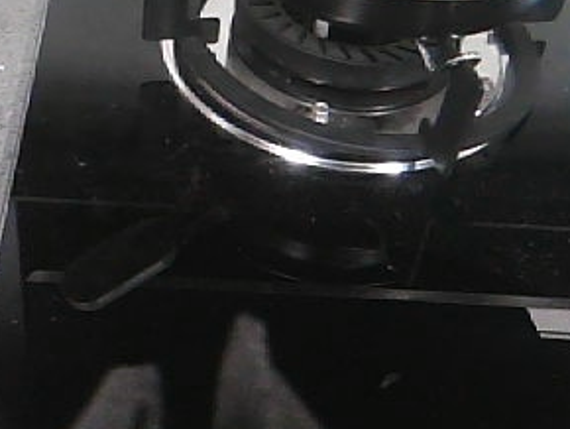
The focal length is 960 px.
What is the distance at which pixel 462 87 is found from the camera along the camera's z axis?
37.9 cm

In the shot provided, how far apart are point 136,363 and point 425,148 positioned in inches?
6.31

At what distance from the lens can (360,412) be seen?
33.6cm

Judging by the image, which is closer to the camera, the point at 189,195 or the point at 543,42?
the point at 189,195

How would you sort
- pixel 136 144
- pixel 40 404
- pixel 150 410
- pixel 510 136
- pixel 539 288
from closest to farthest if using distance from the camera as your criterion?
pixel 150 410 < pixel 40 404 < pixel 539 288 < pixel 136 144 < pixel 510 136

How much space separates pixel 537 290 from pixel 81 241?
180mm

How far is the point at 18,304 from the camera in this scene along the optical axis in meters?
0.347

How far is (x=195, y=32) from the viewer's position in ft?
1.451

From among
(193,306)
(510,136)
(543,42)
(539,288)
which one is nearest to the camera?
(193,306)

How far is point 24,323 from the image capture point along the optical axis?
34.1cm

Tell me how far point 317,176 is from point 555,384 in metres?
0.128

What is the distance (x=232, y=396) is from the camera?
11.8cm

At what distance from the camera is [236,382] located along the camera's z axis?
4.73 inches

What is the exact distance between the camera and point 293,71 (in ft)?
1.403

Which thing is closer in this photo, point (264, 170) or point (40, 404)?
point (40, 404)

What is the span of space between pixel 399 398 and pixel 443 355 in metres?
0.027

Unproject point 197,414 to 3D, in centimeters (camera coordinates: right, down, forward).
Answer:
(-3.0, 6.8, 32.7)

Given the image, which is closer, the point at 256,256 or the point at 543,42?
the point at 256,256

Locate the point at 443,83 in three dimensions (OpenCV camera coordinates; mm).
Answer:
(70, -58, 437)

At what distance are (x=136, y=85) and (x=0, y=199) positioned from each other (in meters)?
0.092

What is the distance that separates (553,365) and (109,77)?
0.756 feet

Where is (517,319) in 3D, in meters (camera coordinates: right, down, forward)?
(0.088, 0.040, 0.375)

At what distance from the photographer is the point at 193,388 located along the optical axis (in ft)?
1.090
